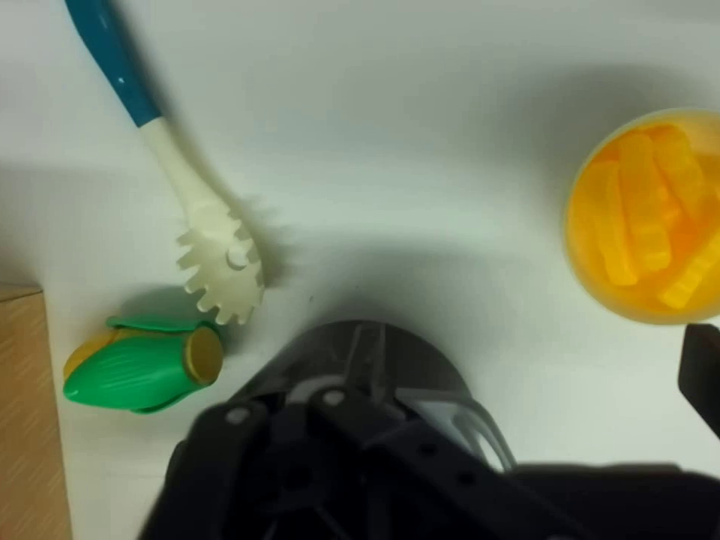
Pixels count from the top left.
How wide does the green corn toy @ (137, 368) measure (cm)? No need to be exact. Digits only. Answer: 4
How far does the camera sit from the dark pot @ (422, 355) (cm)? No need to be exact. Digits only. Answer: 25
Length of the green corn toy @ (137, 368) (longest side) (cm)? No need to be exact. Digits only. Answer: 7
